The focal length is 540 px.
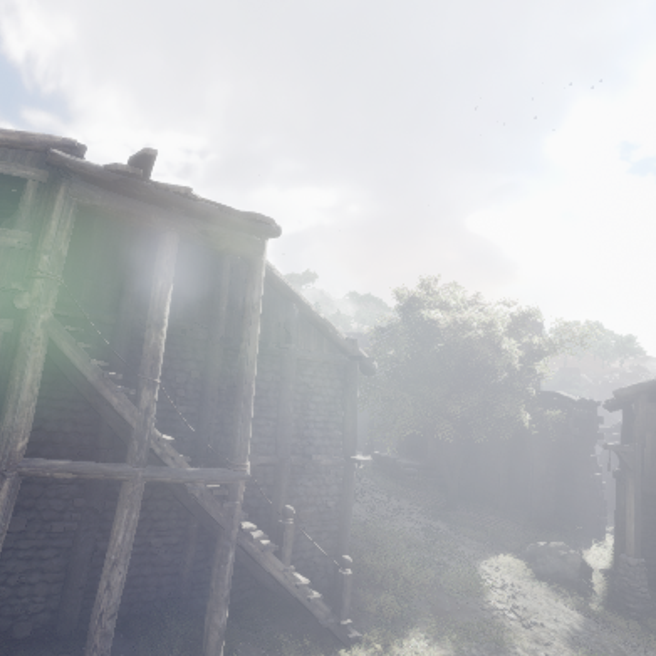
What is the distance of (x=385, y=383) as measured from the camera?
27.4 meters

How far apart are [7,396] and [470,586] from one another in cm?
1403

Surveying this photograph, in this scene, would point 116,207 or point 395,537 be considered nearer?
point 116,207

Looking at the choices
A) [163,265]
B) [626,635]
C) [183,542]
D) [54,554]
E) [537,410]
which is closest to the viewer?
[163,265]

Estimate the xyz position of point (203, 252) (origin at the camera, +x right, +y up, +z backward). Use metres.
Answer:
(-3.28, 2.00, -13.62)

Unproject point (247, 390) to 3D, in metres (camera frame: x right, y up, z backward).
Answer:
(-1.82, -1.31, -11.91)

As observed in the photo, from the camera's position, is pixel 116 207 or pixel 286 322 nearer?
pixel 116 207

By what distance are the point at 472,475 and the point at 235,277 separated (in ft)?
80.2

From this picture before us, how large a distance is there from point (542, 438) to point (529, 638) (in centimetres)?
1606

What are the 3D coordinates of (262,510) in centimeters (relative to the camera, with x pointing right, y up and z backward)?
(-182, -472, -1473)

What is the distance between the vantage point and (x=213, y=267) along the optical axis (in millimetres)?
13824

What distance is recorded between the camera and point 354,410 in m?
16.7

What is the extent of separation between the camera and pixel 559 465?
110 feet

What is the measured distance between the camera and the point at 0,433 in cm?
876

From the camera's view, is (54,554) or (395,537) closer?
(54,554)

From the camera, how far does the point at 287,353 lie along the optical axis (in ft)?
49.9

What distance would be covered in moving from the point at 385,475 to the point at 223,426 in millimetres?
22145

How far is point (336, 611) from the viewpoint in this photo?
539 inches

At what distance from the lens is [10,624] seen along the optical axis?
35.6 ft

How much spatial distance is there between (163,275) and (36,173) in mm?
3095

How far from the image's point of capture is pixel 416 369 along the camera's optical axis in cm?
2766

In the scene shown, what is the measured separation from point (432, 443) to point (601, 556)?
1094 centimetres

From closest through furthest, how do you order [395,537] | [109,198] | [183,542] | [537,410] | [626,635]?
1. [109,198]
2. [183,542]
3. [626,635]
4. [395,537]
5. [537,410]
